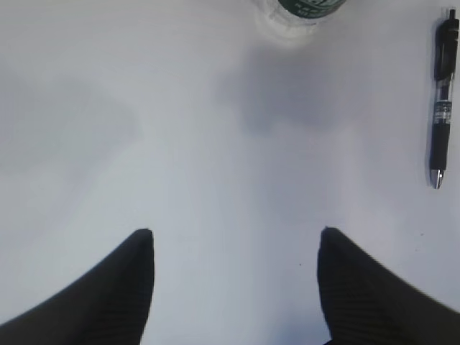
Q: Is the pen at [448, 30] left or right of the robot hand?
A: Right
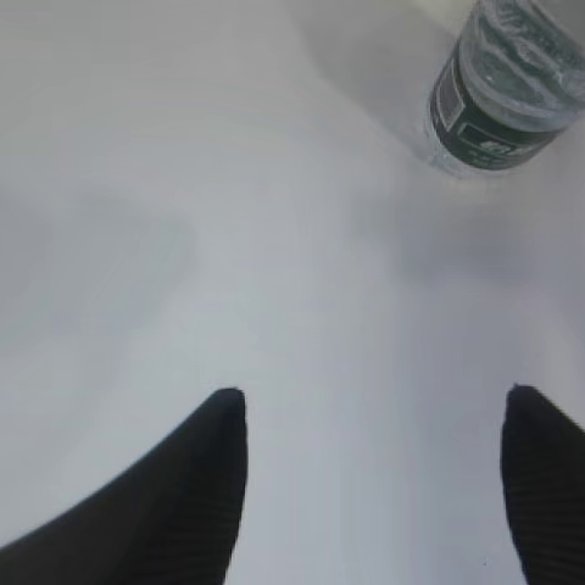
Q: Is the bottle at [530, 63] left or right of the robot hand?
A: Right
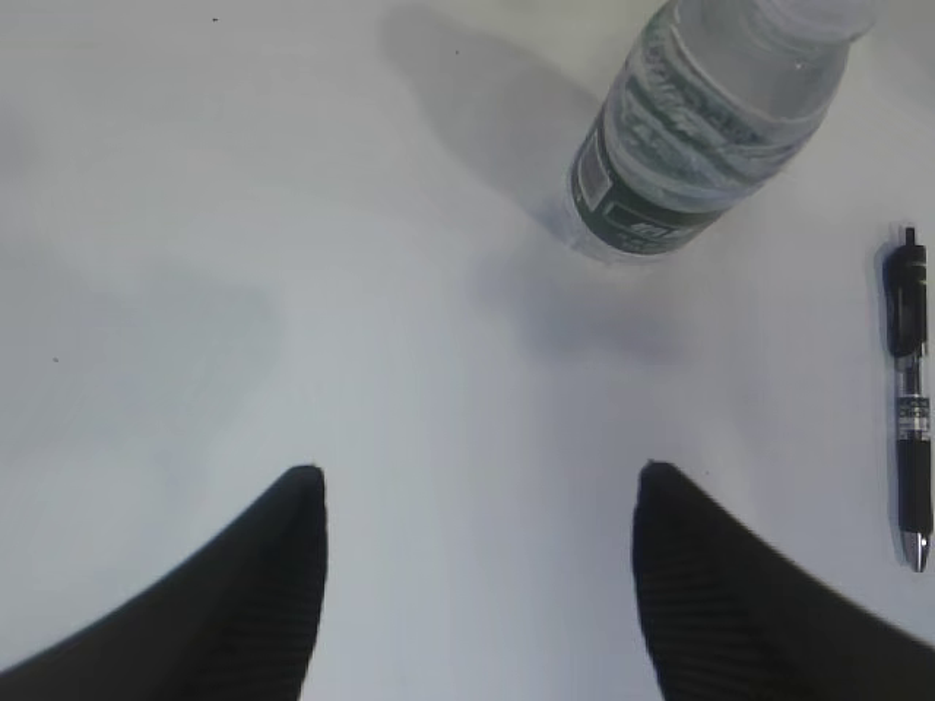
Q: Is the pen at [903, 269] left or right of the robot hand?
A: Right
